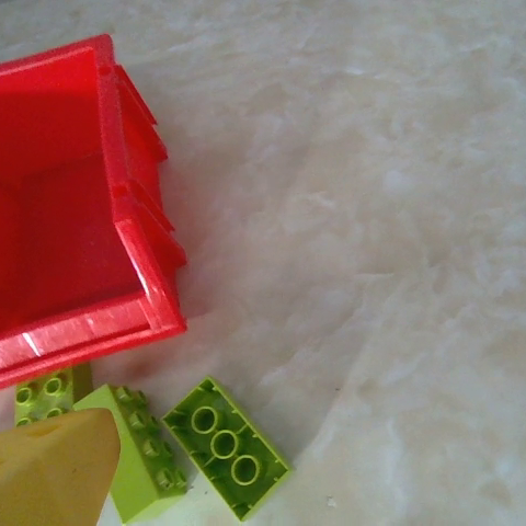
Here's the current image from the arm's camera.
### To help a person at the camera spot the yellow-green lego at 46,397, should I tell them it's right or left of the green brick at 243,466?
Left

### Which way does the yellow-green lego at 46,397 slide in the picture if it's pulled away from the green brick at 243,466, left or right?
Left

